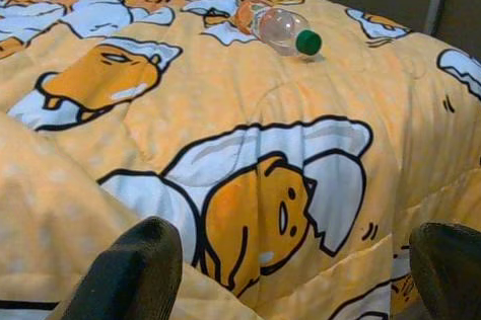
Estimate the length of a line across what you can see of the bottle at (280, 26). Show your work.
Actual size ≈ 5.1 cm
Opposite edges: (271, 44), (288, 11)
Size in pixels = √((288 − 271)² + (44 − 11)²) = 37 px
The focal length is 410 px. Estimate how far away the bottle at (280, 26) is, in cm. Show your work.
Depth = focal length × actual size ÷ size in pixels = 410 × 5.1 ÷ 37 = 56.5 cm
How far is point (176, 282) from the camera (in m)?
0.106
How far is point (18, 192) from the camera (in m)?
0.281
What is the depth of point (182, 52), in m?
0.535
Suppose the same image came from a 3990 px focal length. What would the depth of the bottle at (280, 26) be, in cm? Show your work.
Depth = focal length × actual size ÷ size in pixels = 3990 × 5.1 ÷ 37 = 550.0 cm
